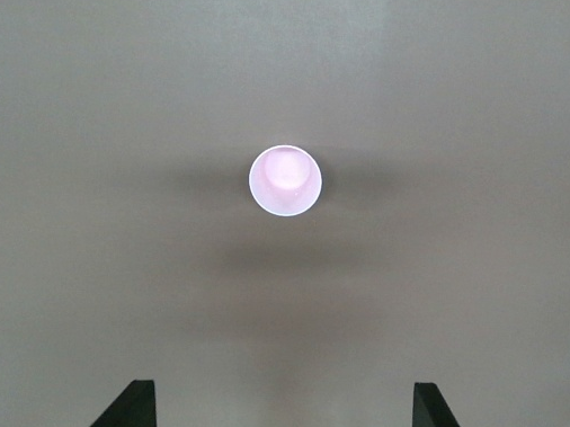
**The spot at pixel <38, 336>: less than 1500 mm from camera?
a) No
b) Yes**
b

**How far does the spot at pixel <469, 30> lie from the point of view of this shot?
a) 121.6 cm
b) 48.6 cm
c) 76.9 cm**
b

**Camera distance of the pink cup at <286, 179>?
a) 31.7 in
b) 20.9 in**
b

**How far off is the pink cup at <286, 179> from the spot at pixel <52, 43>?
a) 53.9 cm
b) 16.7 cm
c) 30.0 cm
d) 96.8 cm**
c

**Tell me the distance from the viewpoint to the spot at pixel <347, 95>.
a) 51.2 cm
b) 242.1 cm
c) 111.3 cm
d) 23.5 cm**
a

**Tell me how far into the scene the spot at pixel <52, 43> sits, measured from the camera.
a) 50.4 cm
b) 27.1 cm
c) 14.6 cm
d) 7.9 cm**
a

